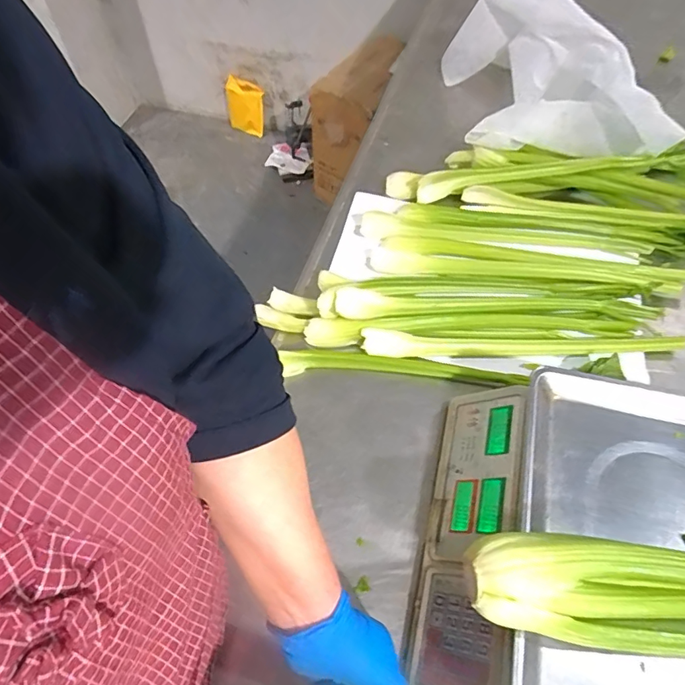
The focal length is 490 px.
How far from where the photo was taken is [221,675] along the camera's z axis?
440 millimetres

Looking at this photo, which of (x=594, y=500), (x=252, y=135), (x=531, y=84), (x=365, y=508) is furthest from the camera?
(x=252, y=135)

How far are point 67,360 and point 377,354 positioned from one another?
495mm

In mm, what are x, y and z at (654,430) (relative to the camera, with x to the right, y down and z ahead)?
(299, 88, 492)

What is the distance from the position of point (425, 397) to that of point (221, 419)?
0.355 metres

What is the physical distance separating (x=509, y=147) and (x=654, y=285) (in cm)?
30.2

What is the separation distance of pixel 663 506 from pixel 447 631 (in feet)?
0.745

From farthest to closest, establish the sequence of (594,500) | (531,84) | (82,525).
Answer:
(531,84)
(594,500)
(82,525)

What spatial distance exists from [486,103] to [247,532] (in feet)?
2.909

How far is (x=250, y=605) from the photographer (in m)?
0.490

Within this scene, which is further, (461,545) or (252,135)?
(252,135)

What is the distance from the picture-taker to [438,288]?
683mm

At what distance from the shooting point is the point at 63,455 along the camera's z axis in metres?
0.166

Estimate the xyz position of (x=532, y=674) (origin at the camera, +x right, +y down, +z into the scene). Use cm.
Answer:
(14.8, 26.1, 37.2)

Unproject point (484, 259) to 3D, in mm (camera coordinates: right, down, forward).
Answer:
(198, -113, 722)

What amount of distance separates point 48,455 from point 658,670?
18.46 inches

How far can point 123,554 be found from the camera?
7.46 inches

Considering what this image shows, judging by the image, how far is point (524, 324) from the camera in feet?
2.176

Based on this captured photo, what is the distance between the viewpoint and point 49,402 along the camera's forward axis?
0.159 m

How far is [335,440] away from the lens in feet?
1.898

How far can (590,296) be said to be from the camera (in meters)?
0.678

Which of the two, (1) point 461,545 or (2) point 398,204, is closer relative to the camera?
(1) point 461,545

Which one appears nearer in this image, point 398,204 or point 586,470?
point 586,470
